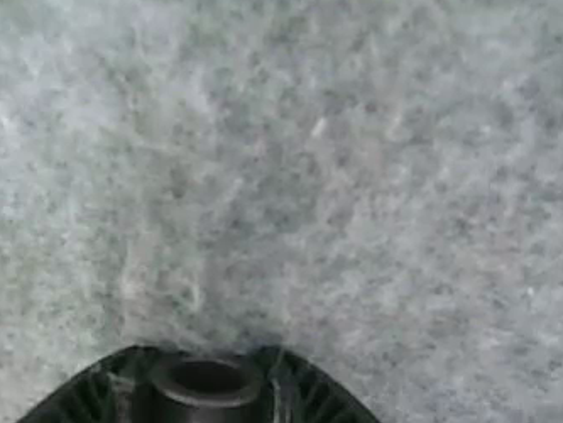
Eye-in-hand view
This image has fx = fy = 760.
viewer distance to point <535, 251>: 4.5 inches
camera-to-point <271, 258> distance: 4.6 inches
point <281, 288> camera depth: 4.6 inches
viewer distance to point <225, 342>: 4.7 inches
